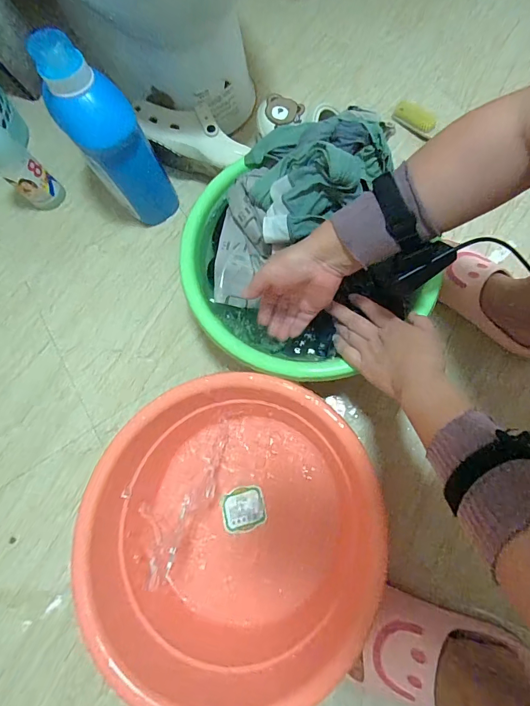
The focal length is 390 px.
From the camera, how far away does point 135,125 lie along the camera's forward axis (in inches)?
21.85

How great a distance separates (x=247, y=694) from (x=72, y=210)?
0.77 meters

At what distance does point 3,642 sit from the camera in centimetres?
60.4

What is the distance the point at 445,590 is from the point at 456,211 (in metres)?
0.48

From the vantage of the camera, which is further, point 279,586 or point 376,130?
point 279,586

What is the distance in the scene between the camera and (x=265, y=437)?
61.0 centimetres

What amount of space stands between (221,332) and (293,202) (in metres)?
0.20

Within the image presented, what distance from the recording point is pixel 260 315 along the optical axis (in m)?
0.52

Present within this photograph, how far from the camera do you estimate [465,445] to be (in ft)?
1.04

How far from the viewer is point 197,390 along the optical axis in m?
0.53

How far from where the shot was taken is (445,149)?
30.5 cm

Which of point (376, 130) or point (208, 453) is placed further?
point (208, 453)

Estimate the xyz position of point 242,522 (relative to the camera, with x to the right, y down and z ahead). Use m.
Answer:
(-0.024, 0.223, 0.593)

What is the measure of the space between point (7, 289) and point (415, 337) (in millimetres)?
689

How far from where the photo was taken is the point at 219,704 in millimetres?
462

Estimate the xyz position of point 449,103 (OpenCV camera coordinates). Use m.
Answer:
(0.387, -0.527, 0.694)

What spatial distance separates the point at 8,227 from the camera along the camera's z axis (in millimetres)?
739

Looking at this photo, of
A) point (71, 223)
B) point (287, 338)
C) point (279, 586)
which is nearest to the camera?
point (287, 338)

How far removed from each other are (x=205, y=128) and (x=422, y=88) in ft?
1.51

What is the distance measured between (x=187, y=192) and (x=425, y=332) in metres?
0.53

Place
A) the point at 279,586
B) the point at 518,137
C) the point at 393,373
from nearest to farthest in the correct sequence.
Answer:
the point at 518,137 → the point at 393,373 → the point at 279,586

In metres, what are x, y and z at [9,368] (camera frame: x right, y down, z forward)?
(-0.402, 0.008, 0.677)

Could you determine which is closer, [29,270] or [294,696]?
[294,696]
